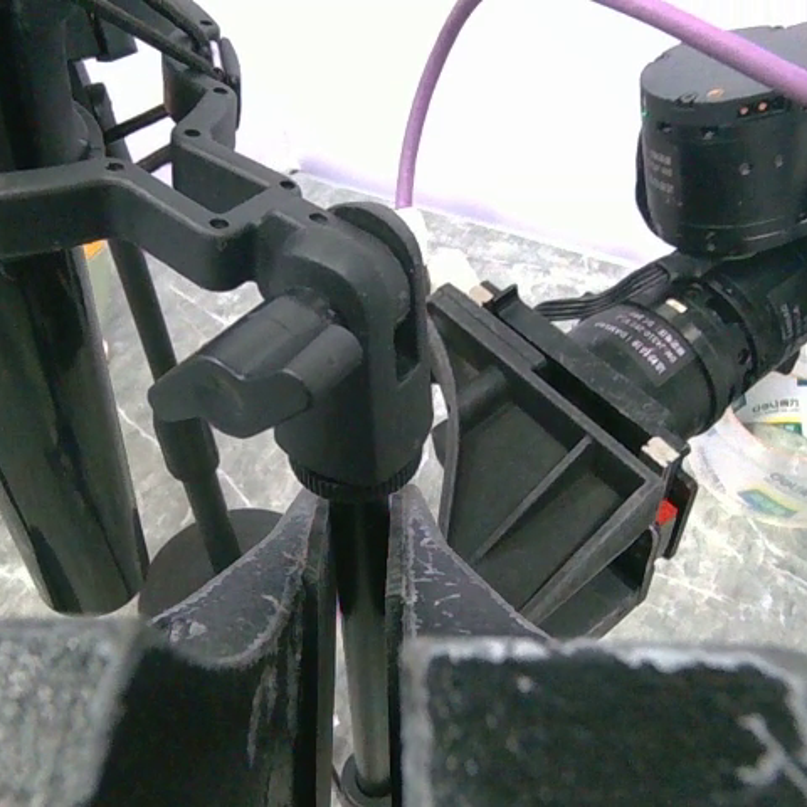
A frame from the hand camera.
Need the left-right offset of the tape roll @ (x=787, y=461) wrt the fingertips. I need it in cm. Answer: 23.0 centimeters to the right
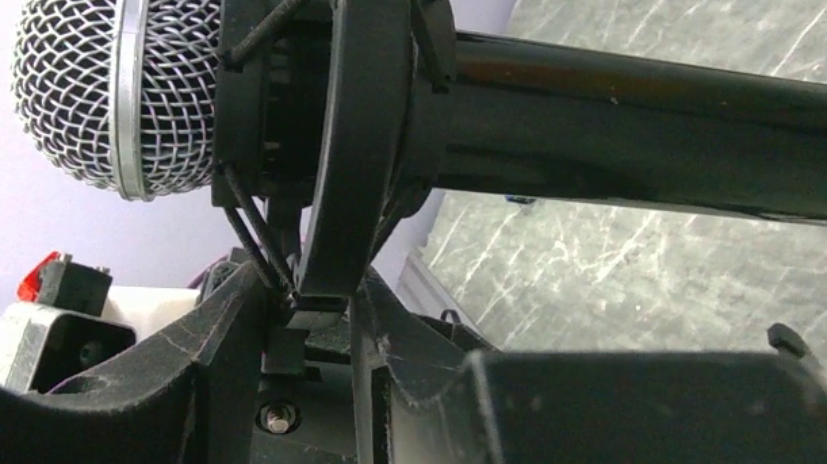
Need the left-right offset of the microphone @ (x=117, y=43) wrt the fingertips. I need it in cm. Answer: 3.3 centimeters to the left
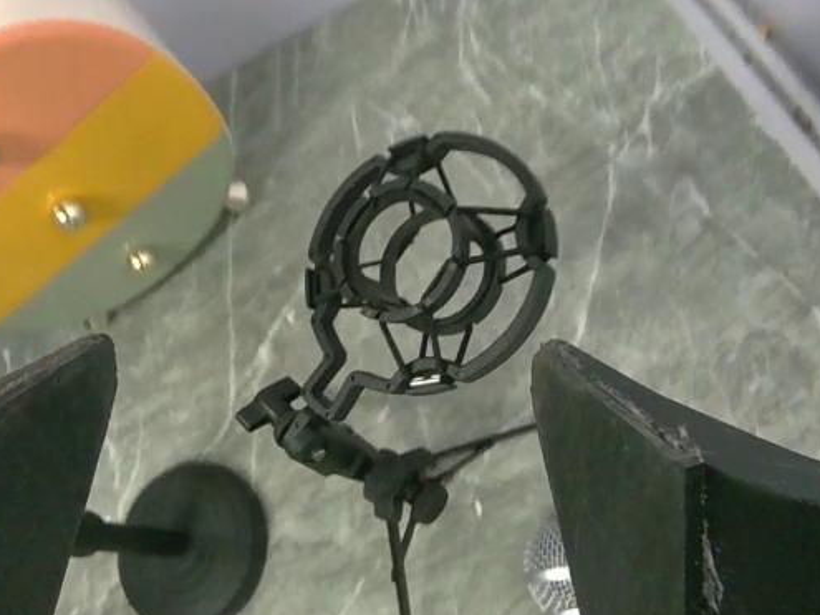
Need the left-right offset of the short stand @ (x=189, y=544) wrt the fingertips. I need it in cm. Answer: 10.0 centimeters to the left
